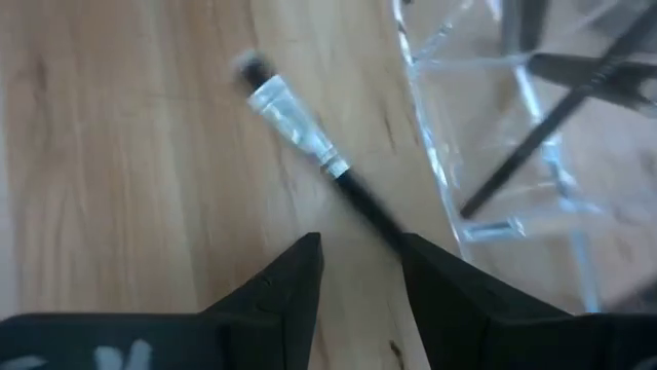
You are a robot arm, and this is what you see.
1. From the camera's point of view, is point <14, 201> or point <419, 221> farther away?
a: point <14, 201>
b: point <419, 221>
b: point <419, 221>
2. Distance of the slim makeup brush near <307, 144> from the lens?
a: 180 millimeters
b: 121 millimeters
b: 121 millimeters
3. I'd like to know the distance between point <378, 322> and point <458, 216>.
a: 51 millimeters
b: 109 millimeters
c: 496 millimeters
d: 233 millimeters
a: 51 millimeters
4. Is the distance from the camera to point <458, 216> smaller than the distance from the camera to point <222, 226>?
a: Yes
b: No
b: No
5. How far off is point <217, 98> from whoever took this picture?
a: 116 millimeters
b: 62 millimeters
a: 116 millimeters
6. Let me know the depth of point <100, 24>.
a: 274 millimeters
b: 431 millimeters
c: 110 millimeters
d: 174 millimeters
c: 110 millimeters
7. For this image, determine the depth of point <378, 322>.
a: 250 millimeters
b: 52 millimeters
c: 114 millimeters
c: 114 millimeters
